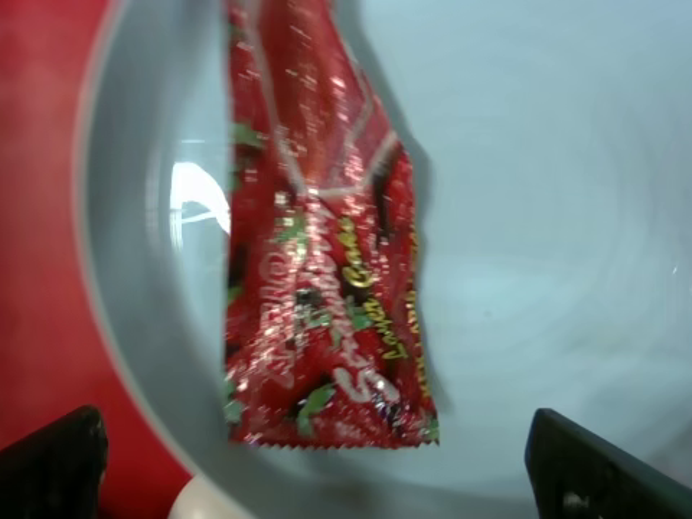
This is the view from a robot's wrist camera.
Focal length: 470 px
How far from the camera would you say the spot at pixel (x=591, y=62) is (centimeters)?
10.9 cm

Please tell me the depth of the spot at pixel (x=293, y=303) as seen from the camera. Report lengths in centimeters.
11.8 cm

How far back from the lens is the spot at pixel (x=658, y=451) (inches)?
4.7 in

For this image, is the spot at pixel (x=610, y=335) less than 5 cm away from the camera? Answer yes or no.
No

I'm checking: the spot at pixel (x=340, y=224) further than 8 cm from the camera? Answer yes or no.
Yes

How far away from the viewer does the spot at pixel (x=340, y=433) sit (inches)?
4.8 in

